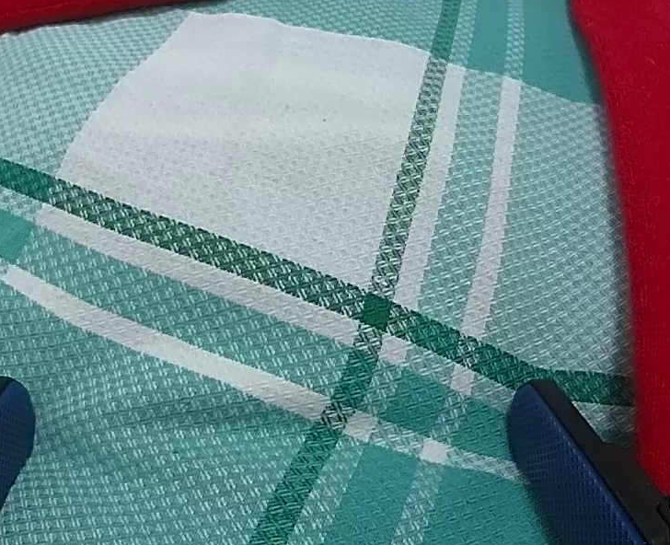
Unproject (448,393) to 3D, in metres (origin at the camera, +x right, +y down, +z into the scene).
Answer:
(0.020, 0.021, 0.095)

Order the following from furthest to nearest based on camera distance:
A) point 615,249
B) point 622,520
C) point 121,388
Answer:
point 615,249 > point 121,388 > point 622,520

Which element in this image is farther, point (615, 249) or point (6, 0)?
point (6, 0)

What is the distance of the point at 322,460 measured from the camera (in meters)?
0.087

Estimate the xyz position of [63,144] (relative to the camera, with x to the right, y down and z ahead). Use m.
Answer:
(-0.064, -0.030, 0.120)

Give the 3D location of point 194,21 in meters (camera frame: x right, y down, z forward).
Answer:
(-0.040, -0.073, 0.150)

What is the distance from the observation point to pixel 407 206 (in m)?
0.113

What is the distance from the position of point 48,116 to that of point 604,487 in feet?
0.468

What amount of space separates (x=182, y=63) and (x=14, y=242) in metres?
0.066

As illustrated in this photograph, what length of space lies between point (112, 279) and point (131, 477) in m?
0.037

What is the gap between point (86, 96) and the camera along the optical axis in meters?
0.130

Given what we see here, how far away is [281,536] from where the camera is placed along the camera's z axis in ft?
0.260

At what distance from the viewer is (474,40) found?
0.149 metres

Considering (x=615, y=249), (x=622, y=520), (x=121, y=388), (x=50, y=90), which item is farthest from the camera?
(x=50, y=90)

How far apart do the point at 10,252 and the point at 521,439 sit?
103 millimetres

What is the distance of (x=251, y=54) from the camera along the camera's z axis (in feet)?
0.458

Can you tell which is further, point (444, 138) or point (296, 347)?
point (444, 138)

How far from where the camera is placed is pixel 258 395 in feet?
0.296

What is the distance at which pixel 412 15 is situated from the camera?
0.155 meters

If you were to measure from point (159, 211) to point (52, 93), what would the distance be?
57 millimetres

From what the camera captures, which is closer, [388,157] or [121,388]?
[121,388]

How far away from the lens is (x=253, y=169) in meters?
0.116

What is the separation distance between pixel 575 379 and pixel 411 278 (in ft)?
0.119
